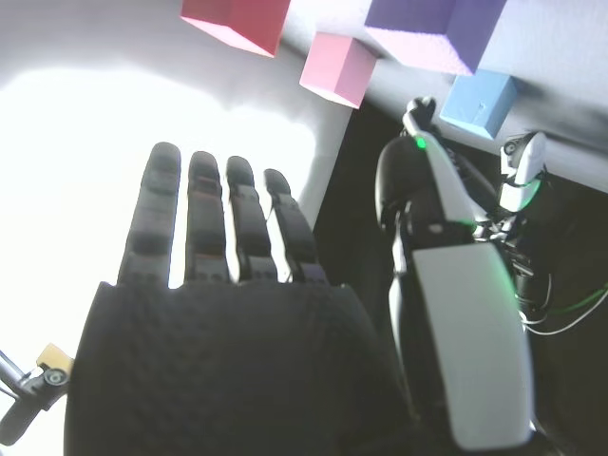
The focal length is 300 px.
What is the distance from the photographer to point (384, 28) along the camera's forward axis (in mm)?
139
